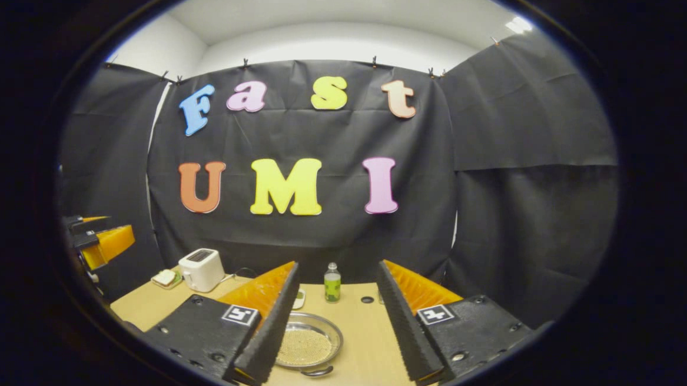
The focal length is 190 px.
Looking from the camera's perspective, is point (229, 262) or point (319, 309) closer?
point (319, 309)

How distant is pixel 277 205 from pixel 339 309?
0.613 metres

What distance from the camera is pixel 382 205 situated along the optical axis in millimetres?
924

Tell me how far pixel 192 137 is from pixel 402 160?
1178 mm

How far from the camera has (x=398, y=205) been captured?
93.6cm

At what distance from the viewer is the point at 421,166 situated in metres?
0.943

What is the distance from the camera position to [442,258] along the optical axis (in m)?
0.946

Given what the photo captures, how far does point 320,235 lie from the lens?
0.906m

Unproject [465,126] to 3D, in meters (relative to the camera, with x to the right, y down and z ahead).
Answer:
(0.679, -0.415, 0.831)

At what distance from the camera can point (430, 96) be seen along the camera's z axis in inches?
36.28

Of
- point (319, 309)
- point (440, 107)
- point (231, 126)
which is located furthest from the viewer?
point (440, 107)

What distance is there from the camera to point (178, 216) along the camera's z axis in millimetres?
779

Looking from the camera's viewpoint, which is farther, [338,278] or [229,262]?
[229,262]

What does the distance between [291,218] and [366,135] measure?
0.603 metres

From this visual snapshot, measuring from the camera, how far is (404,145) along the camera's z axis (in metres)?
0.921

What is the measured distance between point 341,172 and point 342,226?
0.301m

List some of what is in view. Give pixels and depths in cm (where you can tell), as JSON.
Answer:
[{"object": "green-labelled bottle", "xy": [331, 283], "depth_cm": 61.6}, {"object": "pot", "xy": [308, 346]}, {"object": "white toaster", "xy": [201, 269], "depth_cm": 54.3}, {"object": "wooden table", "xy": [364, 333], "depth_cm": 44.3}]

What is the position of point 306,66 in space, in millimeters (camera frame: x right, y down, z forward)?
(-213, -857, 881)
